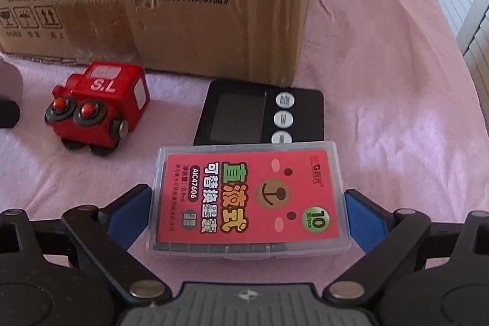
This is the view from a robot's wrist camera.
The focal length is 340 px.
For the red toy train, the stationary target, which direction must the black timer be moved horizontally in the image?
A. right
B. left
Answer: B
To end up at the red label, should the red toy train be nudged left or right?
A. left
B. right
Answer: B
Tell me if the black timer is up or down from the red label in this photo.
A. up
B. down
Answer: A
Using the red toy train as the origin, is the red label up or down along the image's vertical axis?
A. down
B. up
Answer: A
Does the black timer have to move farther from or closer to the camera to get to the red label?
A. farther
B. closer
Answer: B
